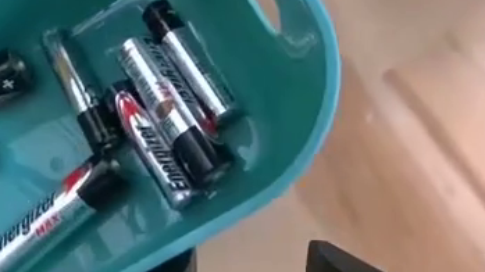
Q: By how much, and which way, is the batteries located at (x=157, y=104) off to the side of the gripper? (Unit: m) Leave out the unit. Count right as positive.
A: -0.027
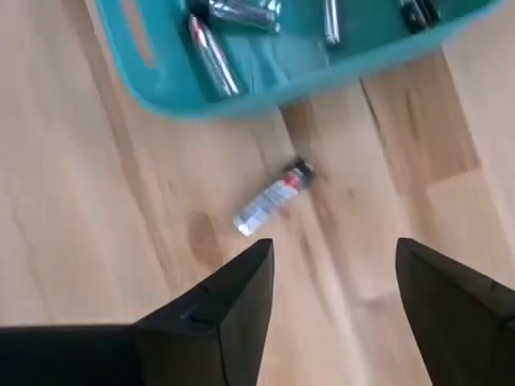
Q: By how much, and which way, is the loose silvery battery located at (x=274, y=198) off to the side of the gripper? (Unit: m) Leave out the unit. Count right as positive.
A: -0.028
